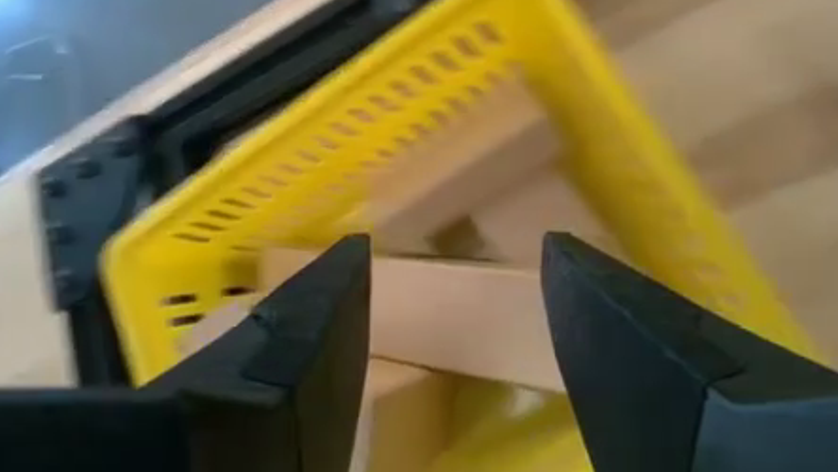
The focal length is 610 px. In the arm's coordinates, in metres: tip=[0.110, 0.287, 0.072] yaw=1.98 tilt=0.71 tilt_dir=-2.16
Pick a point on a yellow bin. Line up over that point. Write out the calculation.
Yellow bin: at (442, 97)
Where the gripper would land: (529, 274)
Gap right in the picture ≈ -0.025 m
Gap up in the picture ≈ 0.051 m
Picture right, in the arm's axes = (cos(yaw), sin(yaw)) = (cos(1.98), sin(1.98)) = (-0.398, 0.917)
Picture up, in the arm's axes = (-sin(yaw), cos(yaw)) = (-0.917, -0.398)
Move = gap right · picture right + gap up · picture up = -0.025 · (-0.398, 0.917) + 0.051 · (-0.917, -0.398) = (-0.037, -0.043) m
New position = tip + move = (0.110, 0.287) + (-0.037, -0.043) = (0.073, 0.244) m
Length of the move = √((-0.037)² + (-0.043)²) = 0.057 m
Lined up already (within 0.02 m)? 0.057 ≥ 0.02, so no
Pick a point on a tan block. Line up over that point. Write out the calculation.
Tan block: at (450, 321)
Where the gripper would land: (529, 274)
Gap right in the picture ≈ -0.020 m
Gap up in the picture ≈ -0.012 m
Picture right, in the arm's axes = (cos(yaw), sin(yaw)) = (cos(1.98), sin(1.98)) = (-0.398, 0.917)
Picture up, in the arm's axes = (-sin(yaw), cos(yaw)) = (-0.917, -0.398)
Move = gap right · picture right + gap up · picture up = -0.020 · (-0.398, 0.917) + (-0.012) · (-0.917, -0.398) = (0.019, -0.014) m
New position = tip + move = (0.110, 0.287) + (0.019, -0.014) = (0.129, 0.273) m
Length of the move = √(0.019² + (-0.014)²) = 0.024 m
Lined up already (within 0.02 m)? 0.024 ≥ 0.02, so no
